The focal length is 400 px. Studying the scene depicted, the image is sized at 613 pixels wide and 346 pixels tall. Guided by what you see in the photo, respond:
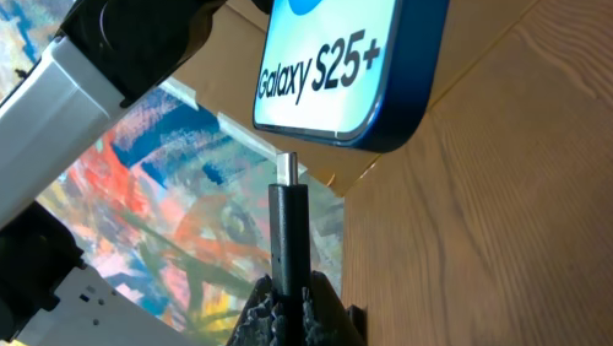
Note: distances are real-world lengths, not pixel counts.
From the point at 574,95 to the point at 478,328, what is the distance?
28.5 centimetres

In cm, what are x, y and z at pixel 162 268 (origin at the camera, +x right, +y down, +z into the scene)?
(-42.4, 27.9, 115.0)

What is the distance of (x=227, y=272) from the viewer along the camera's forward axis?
3.699 feet

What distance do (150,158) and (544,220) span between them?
81.6 centimetres

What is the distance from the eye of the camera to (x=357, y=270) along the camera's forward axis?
67.5 cm

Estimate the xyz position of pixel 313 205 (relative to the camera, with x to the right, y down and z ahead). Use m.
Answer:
(0.015, 0.078, 0.976)

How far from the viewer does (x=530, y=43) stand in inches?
23.95

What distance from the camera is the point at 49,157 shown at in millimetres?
251

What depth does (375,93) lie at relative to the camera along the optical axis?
0.054m

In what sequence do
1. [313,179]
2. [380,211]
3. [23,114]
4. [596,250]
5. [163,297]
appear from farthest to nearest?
[163,297] → [313,179] → [380,211] → [596,250] → [23,114]

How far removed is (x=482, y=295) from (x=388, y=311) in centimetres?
15.2

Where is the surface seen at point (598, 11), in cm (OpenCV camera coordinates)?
(36.8, -20.4, 51.7)

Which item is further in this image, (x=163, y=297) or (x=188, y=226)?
(x=163, y=297)

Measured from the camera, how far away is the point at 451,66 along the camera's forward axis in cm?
73.2

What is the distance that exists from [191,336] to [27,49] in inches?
38.57

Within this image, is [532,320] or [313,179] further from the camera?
[313,179]

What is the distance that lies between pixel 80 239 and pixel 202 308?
1.376ft

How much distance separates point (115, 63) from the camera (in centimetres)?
22.2

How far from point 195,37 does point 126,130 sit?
0.758 meters

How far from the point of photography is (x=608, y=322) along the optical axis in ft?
1.014

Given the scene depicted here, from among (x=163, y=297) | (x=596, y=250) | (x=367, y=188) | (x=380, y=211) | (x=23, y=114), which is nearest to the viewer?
(x=23, y=114)

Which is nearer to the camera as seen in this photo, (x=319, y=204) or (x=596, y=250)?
(x=596, y=250)

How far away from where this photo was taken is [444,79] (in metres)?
0.746
